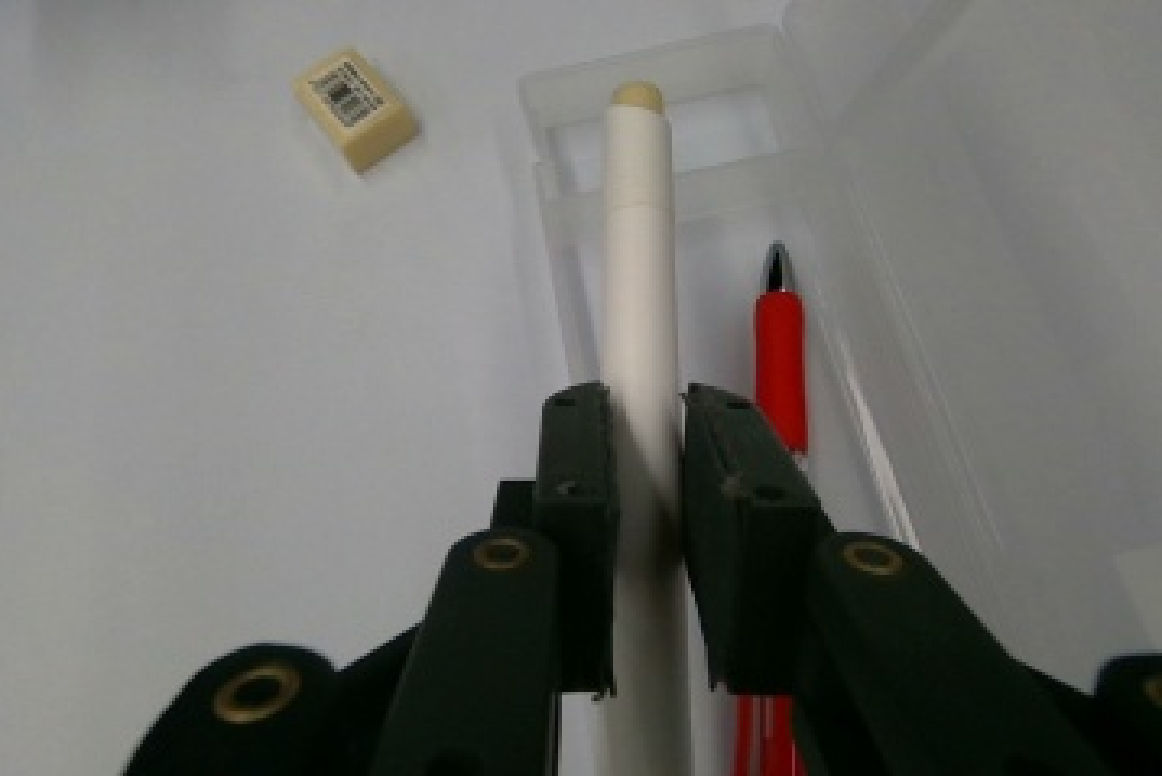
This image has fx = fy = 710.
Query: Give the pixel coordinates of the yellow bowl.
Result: I don't see any yellow bowl in this image.
Query: what depth is the white pen at
I need it in cm. A rough figure will do. Use a full sentence.
Result: The white pen has a depth from the camera of 10 centimetres.
Query: Find a small cream eraser. Give the pixel, then the depth in cm.
Result: x=358, y=108, 20 centimetres
